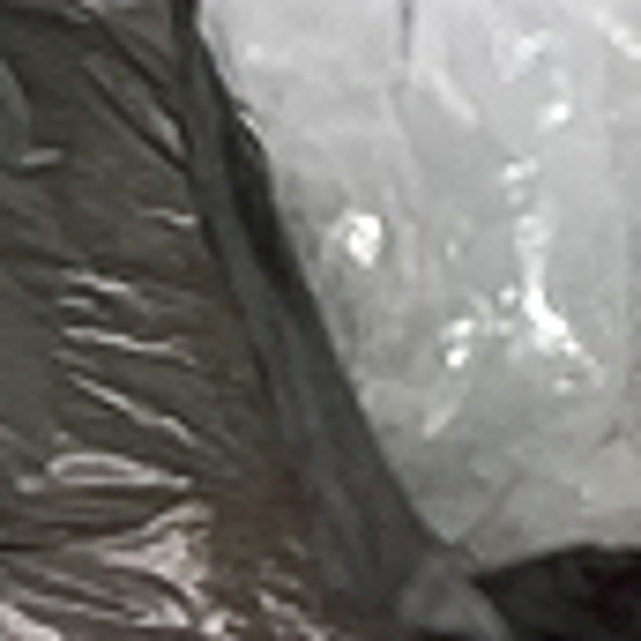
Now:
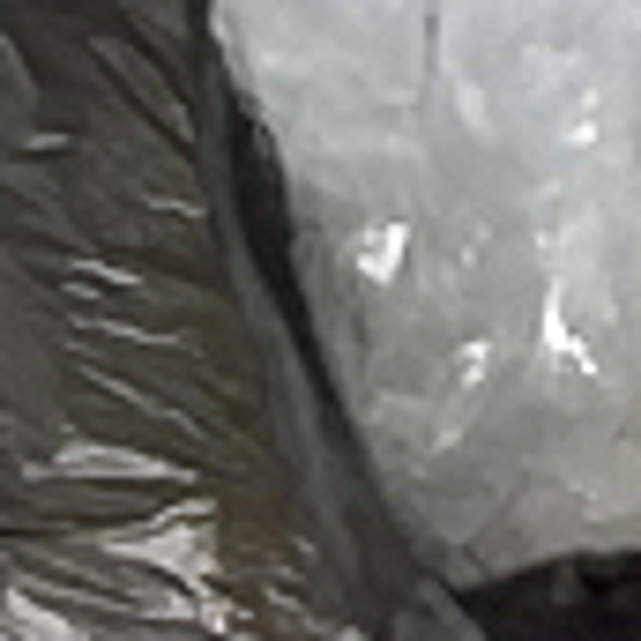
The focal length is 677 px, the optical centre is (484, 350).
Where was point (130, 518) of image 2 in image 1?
[124, 525]
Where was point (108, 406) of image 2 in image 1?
[100, 413]
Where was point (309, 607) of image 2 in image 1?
[306, 613]
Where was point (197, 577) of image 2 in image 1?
[191, 585]
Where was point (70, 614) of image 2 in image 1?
[65, 627]
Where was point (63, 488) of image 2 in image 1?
[57, 498]
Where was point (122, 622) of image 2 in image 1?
[118, 633]
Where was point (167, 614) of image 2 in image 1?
[161, 622]
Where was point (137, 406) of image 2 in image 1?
[129, 413]
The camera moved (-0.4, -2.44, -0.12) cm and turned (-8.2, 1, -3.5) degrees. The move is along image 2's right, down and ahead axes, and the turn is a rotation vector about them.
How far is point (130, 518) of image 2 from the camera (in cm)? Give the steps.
Same point in image 1: (124, 525)
Lens distortion: small
Without the rotation = (124, 525) rotated by (8.2, -1, 3.5) degrees = (111, 404)
Parallax in y = 404 − 518 = -114 px
Pixels from centre = 404 − 350 = 54 px
Depth = (focal length × move down − pixels from centre × move ahead) / parallax = (677 × (-2.44) − 54 × (-0.12)) / (-114) = (-1651.88 − (-6.48)) / (-114) = -1645.4 / (-114) = 14.4 cm
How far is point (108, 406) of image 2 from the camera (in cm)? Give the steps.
Same point in image 1: (100, 413)
Lens distortion: small
Without the rotation = (100, 413) rotated by (8.2, -1, 3.5) degrees = (84, 292)
Parallax in y = 292 − 406 = -114 px
Pixels from centre = 292 − 350 = -58 px
Depth = (focal length × move down − pixels from centre × move ahead) / parallax = (677 × (-2.44) − (-58) × (-0.12)) / (-114) = (-1651.88 − 6.96) / (-114) = -1658.84 / (-114) = 14.6 cm
